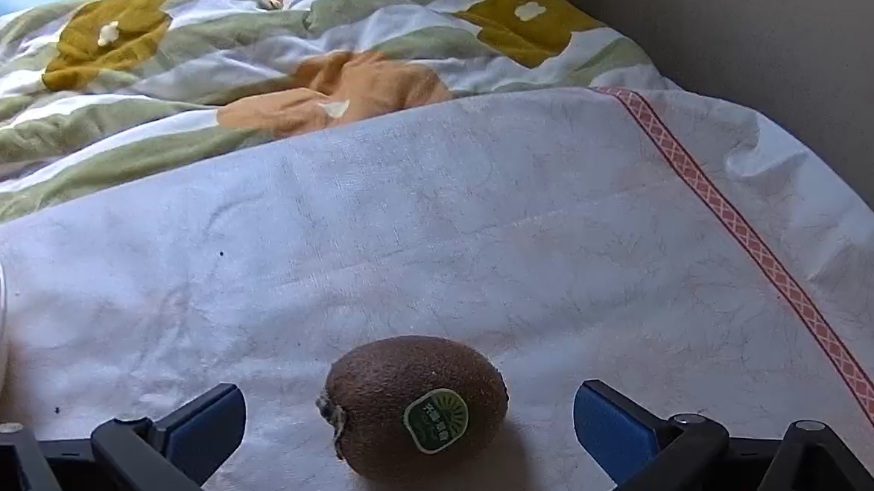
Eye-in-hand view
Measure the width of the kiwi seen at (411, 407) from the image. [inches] Roughly 2.4 inches.
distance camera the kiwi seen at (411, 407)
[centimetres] Roughly 16.8 centimetres from the viewpoint.
